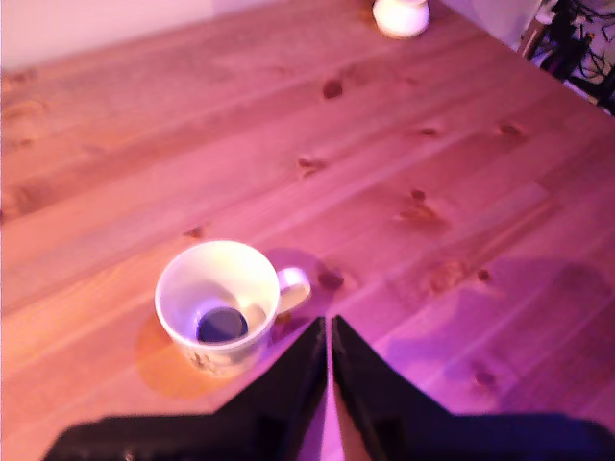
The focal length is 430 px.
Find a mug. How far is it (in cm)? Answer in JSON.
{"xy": [225, 274], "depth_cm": 34.8}
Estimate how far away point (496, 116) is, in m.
0.564
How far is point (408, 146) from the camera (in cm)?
51.5
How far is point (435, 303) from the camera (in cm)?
39.8
